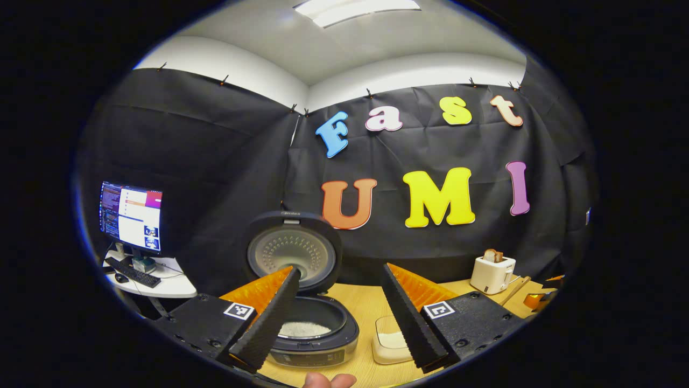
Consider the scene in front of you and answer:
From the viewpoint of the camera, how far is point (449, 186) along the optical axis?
2.088ft

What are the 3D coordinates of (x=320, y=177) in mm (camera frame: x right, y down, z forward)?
(-137, -122, 1001)

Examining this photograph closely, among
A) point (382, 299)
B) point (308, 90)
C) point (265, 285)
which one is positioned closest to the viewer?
point (265, 285)

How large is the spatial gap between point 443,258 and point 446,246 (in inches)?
2.51

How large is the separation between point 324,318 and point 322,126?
46.93 inches

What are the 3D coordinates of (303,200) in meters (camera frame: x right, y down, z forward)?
(-0.235, 0.034, 0.991)

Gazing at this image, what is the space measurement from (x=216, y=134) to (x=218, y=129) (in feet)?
0.119

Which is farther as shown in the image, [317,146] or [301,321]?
[317,146]

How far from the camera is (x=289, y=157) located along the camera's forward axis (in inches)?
44.36

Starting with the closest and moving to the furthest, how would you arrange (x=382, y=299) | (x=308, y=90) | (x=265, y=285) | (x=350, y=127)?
1. (x=265, y=285)
2. (x=382, y=299)
3. (x=350, y=127)
4. (x=308, y=90)

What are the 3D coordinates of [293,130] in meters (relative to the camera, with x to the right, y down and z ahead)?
(-0.386, -0.570, 1.195)

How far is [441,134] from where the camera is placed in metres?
0.687

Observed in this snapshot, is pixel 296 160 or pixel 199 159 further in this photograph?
pixel 296 160

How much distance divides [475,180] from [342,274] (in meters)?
0.814

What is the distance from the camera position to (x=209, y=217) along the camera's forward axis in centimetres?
69.1

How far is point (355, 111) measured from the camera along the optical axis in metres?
0.992

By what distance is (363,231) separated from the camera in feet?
2.604

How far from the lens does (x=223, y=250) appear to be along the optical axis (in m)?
0.714

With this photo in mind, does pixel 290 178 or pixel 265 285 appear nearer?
pixel 265 285

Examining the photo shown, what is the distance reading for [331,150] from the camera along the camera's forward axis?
101.3 centimetres

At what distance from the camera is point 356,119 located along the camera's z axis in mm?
973

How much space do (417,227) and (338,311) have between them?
0.538m

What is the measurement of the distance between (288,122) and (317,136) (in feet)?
1.020
